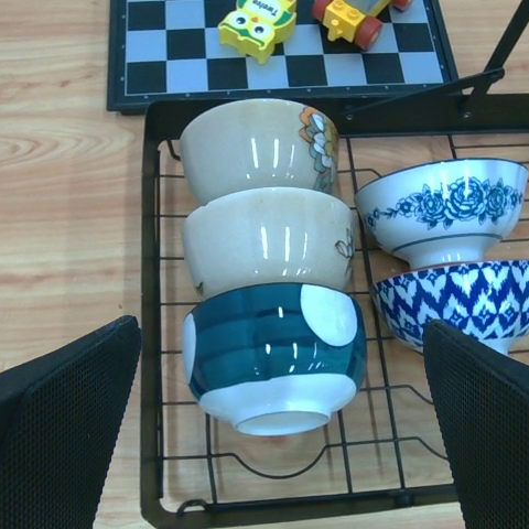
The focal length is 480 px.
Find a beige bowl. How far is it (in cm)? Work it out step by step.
Position in the image: (270, 234)
Edges: (183, 246), (352, 235)
Size in the image = √((352 − 183)² + (246 − 235)²) = 169 px
True size ≈ 10.4 cm
Depth = focal length × true size ÷ size in the image = 480 × 10.4 ÷ 169 = 29.5 cm
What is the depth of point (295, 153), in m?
0.30
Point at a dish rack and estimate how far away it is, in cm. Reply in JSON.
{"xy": [222, 479], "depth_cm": 33.2}
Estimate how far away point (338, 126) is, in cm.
38.1
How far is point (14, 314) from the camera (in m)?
0.36
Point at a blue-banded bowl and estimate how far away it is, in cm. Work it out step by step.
Position in the image: (273, 336)
Edges: (184, 359), (365, 359)
Size in the image = 365 − 184 = 181 px
True size ≈ 10.1 cm
Depth = focal length × true size ÷ size in the image = 480 × 10.1 ÷ 181 = 26.8 cm
